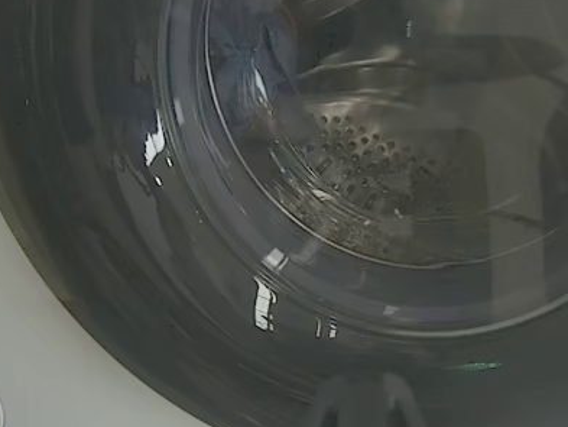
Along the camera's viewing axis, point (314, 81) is 423 mm out.
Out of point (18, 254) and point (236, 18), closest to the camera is point (236, 18).
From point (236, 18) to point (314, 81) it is 54 mm.
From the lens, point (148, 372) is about 448 mm away.
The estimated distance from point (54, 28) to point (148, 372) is 202 mm.
